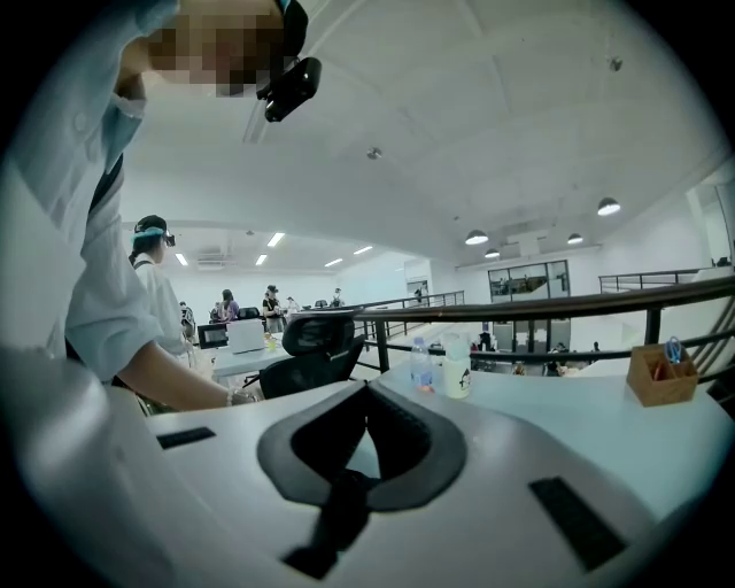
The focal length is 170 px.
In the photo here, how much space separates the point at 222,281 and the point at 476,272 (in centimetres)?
940.8

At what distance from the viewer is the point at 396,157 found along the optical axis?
8.484 feet

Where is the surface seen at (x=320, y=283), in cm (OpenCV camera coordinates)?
(-175.8, -41.6, 590.4)

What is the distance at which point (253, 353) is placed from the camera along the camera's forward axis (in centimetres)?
122.3

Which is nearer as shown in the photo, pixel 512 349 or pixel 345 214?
pixel 345 214

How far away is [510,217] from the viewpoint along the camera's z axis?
4334mm

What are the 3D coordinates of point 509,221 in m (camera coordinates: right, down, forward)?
(4.562, -2.446, 4.561)

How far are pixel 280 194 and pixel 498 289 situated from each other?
298.27 inches

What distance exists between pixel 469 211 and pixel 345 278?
14.776ft

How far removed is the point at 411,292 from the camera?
18.052 feet

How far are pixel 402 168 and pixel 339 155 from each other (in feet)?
3.94

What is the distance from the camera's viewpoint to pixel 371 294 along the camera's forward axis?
18.970ft

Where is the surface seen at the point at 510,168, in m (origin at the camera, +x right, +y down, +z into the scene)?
(2.892, -2.636, 2.516)

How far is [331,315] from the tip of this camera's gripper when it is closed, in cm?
47.0

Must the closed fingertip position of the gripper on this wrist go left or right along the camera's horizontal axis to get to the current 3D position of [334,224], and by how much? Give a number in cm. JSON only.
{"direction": "left", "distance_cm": 59.2}

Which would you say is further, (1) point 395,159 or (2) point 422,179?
(2) point 422,179

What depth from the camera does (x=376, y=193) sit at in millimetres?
3196

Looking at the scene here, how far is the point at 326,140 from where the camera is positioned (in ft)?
6.90

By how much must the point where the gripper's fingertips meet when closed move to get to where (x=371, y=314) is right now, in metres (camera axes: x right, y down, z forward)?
(0.009, 0.072, 1.014)

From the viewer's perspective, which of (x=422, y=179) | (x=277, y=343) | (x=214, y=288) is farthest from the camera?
(x=214, y=288)

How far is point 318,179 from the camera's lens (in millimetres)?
2399

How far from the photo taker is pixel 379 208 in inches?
130.36

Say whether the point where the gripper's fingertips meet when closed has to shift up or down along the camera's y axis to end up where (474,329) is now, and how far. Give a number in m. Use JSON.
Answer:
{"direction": "down", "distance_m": 1.581}

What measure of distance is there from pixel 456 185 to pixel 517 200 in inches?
80.73

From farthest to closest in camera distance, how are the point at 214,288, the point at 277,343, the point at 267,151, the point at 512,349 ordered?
the point at 512,349 → the point at 214,288 → the point at 267,151 → the point at 277,343

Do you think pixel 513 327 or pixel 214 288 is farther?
pixel 513 327

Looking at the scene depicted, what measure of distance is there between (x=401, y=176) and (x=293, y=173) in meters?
2.07
